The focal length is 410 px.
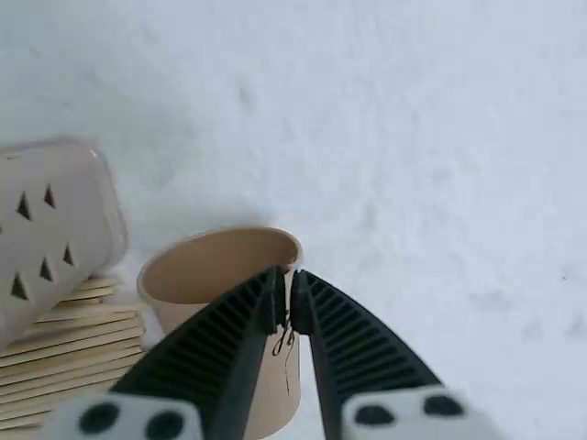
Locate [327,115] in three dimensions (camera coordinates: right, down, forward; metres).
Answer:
(0.012, -0.049, 0.193)

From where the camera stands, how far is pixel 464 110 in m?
0.190

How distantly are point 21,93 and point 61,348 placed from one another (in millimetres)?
141

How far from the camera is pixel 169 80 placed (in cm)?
19.0

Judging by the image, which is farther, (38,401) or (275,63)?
(38,401)

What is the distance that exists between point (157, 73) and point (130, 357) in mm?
157

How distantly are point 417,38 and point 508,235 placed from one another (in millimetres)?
107

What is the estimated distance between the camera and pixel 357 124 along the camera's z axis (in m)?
0.194

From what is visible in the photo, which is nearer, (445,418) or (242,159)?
(445,418)

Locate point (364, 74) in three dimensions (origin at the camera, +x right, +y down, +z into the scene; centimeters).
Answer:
(2.8, -6.6, 18.6)

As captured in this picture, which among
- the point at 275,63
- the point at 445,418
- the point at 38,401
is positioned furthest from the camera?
the point at 38,401

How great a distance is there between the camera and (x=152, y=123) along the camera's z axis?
19.7cm

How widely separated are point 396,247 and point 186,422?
0.159 m

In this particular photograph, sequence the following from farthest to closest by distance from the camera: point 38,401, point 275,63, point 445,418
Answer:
1. point 38,401
2. point 275,63
3. point 445,418

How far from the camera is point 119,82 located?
191 millimetres

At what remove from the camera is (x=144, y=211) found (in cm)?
21.3

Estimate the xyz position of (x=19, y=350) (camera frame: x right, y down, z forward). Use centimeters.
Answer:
(-16.4, 7.6, 24.0)

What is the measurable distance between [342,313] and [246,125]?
0.384 ft

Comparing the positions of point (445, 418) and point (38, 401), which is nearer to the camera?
point (445, 418)

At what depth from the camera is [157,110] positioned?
19.5 centimetres

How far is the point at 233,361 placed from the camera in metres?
0.093

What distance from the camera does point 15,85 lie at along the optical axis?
193mm
